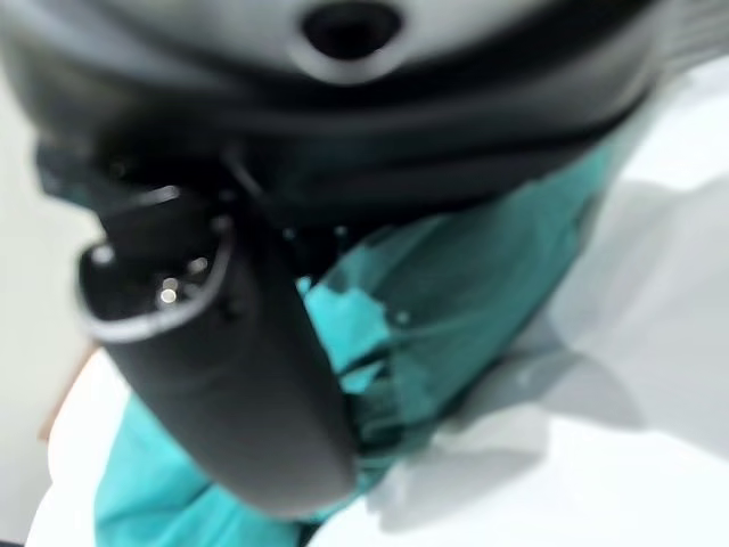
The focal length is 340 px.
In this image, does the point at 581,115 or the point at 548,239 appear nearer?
the point at 581,115

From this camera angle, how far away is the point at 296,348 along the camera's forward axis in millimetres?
92

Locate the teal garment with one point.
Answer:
[478,286]

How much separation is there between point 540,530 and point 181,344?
0.128 metres

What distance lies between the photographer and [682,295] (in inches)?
5.62

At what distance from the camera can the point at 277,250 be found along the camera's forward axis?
0.085 meters

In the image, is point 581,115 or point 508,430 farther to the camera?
point 508,430

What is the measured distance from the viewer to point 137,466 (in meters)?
0.155

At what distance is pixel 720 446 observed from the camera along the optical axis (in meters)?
0.102

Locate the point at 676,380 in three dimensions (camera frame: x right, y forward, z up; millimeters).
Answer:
(125, 138, -38)

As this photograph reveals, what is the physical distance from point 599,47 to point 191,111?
0.239ft

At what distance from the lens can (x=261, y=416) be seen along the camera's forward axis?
9.2cm

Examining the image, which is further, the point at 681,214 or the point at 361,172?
the point at 681,214

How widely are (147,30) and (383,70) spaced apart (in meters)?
0.038

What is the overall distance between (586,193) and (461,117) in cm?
13.0

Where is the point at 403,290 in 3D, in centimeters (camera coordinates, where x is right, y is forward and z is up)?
(1.5, 13.1, -0.2)

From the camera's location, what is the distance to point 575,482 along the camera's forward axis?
0.160m

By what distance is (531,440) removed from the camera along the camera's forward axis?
16.9cm
